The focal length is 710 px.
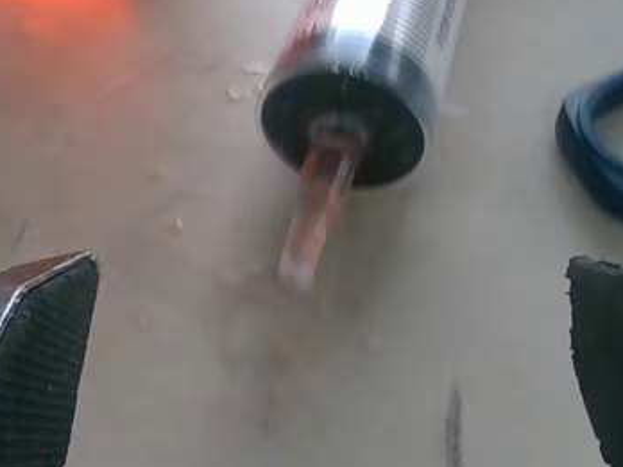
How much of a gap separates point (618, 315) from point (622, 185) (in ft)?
0.31

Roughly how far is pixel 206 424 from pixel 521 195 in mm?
97

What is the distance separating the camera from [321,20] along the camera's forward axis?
6.54 inches

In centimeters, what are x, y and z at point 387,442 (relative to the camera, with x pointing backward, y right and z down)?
(-14.9, 1.6, 4.4)

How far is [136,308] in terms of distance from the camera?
165 millimetres

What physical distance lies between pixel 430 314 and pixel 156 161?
8.3 cm

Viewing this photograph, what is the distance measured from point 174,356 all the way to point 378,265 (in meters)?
0.05

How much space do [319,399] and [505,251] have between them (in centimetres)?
5.9

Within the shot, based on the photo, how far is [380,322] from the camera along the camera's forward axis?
164 millimetres

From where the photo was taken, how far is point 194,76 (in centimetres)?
21.0

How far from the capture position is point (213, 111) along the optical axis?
0.20 meters

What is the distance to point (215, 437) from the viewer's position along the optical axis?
0.489 ft

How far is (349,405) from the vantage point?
154mm

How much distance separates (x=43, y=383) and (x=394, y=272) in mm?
106

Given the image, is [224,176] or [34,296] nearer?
[34,296]

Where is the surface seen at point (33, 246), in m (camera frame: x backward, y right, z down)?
(-0.176, -0.071, 0.003)

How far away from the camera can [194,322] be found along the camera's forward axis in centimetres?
16.4

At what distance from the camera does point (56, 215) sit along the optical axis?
18.1 cm

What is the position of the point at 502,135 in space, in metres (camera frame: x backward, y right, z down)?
(-0.195, 0.051, -0.026)
